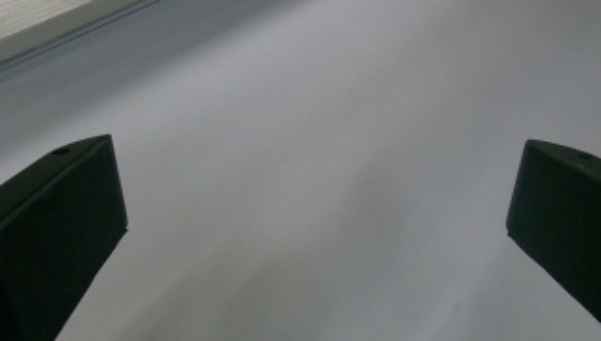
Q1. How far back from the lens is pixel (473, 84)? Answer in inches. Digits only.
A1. 7.8

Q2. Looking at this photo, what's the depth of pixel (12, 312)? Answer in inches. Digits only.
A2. 2.3

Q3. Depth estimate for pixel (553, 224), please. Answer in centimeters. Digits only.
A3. 8.5

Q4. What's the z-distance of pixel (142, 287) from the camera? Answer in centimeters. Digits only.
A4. 12.7

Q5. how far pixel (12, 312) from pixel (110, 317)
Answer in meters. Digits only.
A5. 0.068

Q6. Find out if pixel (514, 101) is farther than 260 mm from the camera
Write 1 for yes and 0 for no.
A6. 0

